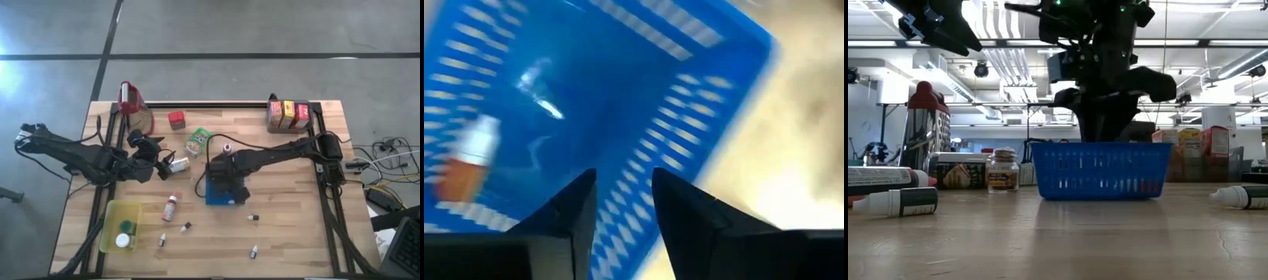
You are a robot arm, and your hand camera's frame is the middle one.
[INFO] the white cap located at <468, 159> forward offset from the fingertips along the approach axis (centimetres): 3.3
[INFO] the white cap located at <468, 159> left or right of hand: left
